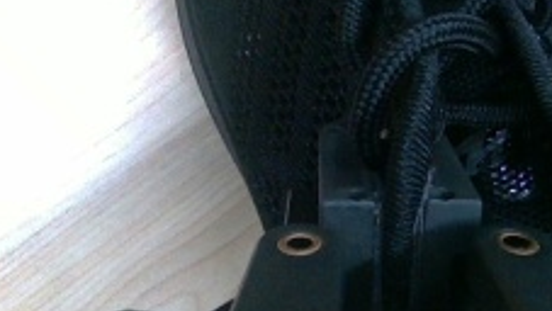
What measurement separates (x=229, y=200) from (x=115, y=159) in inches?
1.54

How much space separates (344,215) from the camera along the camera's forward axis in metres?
0.080

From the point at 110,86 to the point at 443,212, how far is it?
5.21 inches

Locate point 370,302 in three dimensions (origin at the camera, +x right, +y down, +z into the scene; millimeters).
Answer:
(15, 23, 82)

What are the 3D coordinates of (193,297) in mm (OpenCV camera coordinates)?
(-26, 46, 175)

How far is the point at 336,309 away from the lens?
0.062m

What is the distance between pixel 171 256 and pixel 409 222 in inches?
4.39

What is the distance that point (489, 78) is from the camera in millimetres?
99

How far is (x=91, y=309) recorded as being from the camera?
0.174 meters

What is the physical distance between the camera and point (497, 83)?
0.325 ft

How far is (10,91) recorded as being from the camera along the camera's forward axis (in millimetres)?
178

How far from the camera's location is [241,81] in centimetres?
15.2

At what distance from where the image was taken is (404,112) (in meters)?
0.085

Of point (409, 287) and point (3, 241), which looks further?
point (3, 241)

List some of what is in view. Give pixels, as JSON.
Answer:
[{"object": "black knit-mesh shoe", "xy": [300, 35]}]

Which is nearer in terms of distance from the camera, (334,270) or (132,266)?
(334,270)

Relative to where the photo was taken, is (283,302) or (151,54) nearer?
(283,302)
